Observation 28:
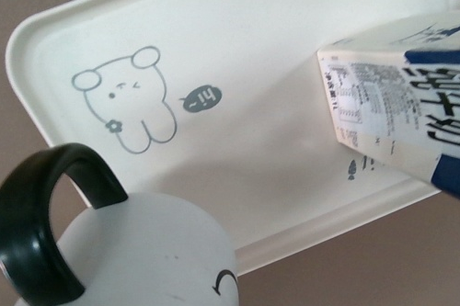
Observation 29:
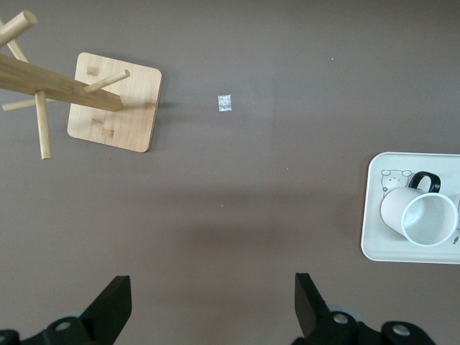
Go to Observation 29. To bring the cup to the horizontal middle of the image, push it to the left.
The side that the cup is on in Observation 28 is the left.
